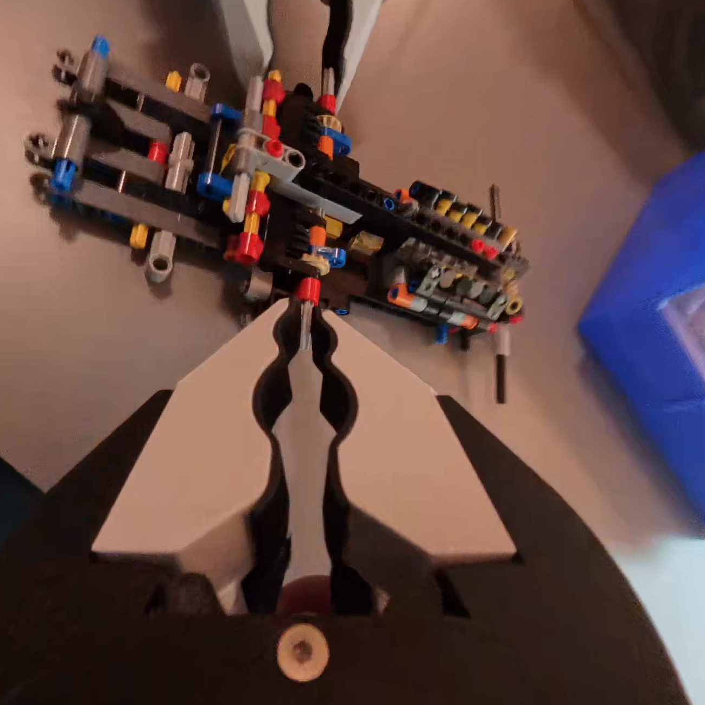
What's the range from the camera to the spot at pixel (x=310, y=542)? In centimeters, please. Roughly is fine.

15 cm or so.

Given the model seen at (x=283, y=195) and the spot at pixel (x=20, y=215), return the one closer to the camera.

The spot at pixel (x=20, y=215).

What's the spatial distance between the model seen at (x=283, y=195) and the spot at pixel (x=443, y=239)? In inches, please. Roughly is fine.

Around 3 in.

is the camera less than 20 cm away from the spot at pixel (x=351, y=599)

Yes

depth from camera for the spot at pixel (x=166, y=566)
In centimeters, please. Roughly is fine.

6 cm, roughly.

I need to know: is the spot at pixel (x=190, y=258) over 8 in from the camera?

No

